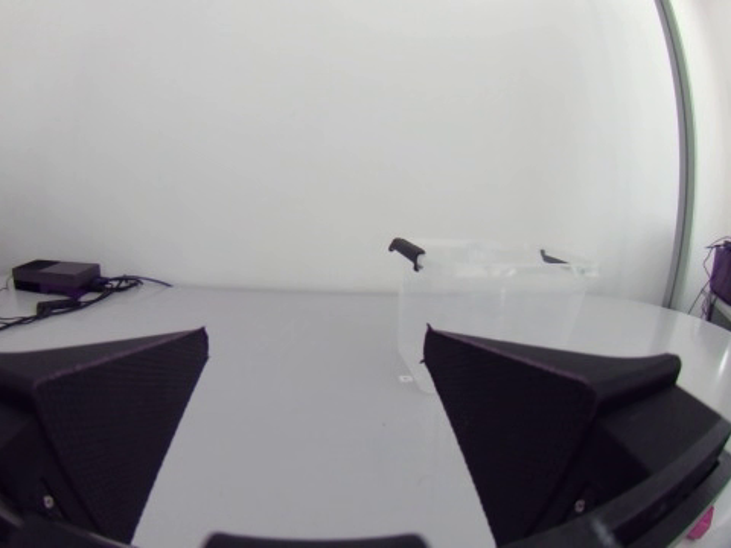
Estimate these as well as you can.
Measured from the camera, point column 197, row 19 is 582 mm away.
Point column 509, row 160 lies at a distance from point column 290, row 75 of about 580 mm.
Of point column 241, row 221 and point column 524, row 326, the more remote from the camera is point column 241, row 221.
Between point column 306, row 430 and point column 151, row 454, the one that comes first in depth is point column 151, row 454.
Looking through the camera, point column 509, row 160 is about 808 mm away.
